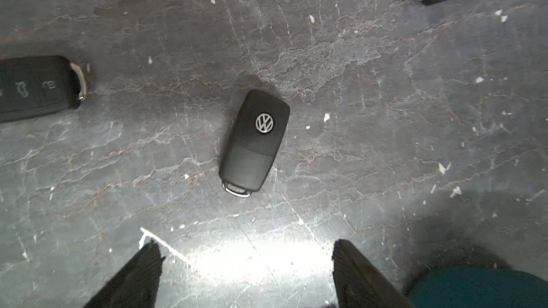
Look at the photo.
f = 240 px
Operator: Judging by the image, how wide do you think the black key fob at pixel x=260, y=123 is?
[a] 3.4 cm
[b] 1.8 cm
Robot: [a] 3.4 cm
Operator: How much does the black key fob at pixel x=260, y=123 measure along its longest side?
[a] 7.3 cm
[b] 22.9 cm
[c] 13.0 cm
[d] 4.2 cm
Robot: [a] 7.3 cm
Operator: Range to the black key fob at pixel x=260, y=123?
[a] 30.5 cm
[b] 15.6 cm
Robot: [b] 15.6 cm
